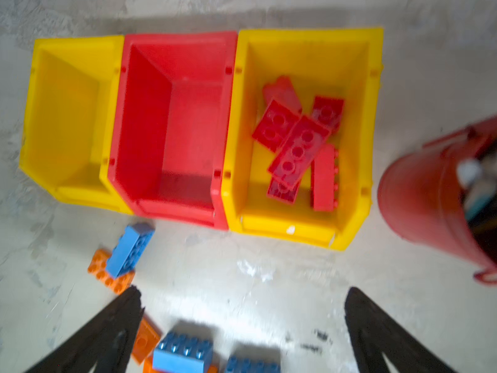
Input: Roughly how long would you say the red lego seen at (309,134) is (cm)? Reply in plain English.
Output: I'd guess 6.5 cm.
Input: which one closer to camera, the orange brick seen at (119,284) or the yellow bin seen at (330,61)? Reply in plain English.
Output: Closer: the yellow bin
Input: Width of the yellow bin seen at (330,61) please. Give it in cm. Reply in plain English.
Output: Close to 11.7 cm.
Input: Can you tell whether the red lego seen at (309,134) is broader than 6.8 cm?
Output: no
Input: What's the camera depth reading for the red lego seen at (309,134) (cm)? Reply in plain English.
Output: About 20.5 cm.
